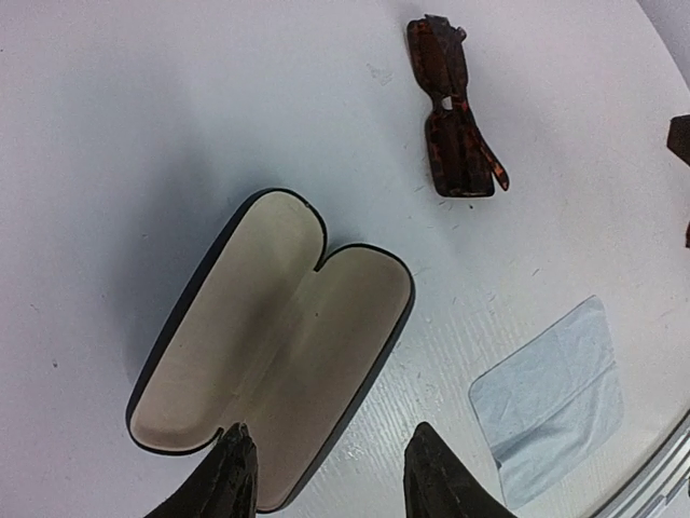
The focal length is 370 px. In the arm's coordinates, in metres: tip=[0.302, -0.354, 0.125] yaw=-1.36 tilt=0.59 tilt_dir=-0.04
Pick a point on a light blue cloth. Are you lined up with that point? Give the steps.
Light blue cloth: at (547, 405)
Where the gripper would land: (303, 374)
Gap right in the image ~ 0.182 m
Gap up in the image ~ -0.044 m
Image right, in the arm's axes = (cos(yaw), sin(yaw)) = (cos(-1.36), sin(-1.36)) = (0.209, -0.978)
Image up, in the arm's axes = (-sin(yaw), cos(yaw)) = (0.978, 0.209)
Move = gap right * image right + gap up * image up = 0.182 * (0.209, -0.978) + (-0.044) * (0.978, 0.209) = (-0.005, -0.187) m
Goal = tip + move = (0.302, -0.354) + (-0.005, -0.187) = (0.297, -0.541) m
Length of the move = sqrt((-0.005)**2 + (-0.187)**2) = 0.187 m
Lined up (within 0.02 m)? 0.187 >= 0.02, so no
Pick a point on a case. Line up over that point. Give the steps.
Case: at (278, 335)
Where the gripper would land: (303, 374)
Gap right in the image ~ -0.013 m
Gap up in the image ~ 0.021 m
Image right, in the arm's axes = (cos(yaw), sin(yaw)) = (cos(-1.36), sin(-1.36)) = (0.209, -0.978)
Image up, in the arm's axes = (-sin(yaw), cos(yaw)) = (0.978, 0.209)
Move = gap right * image right + gap up * image up = -0.013 * (0.209, -0.978) + 0.021 * (0.978, 0.209) = (0.018, 0.017) m
Goal = tip + move = (0.302, -0.354) + (0.018, 0.017) = (0.320, -0.337) m
Length of the move = sqrt(0.018**2 + 0.017**2) = 0.025 m
Lined up before moving (within 0.02 m)? 0.025 >= 0.02, so no
